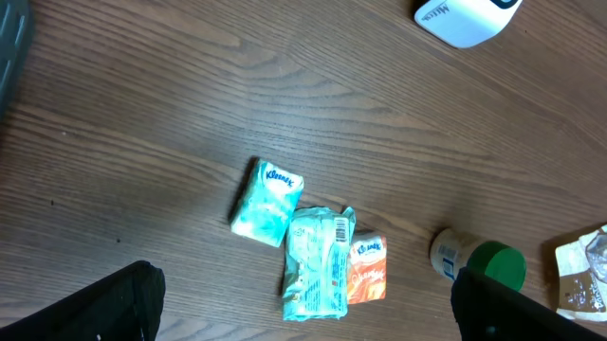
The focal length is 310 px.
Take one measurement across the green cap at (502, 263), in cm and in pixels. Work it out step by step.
Real size: about 6.5 cm
Opposite edges: (474, 250), (525, 274)
Size in the image = sqrt((525 - 474)^2 + (274 - 250)^2) = 56 px
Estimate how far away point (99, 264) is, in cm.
28.0
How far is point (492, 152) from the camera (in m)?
0.425
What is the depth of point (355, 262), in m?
0.335
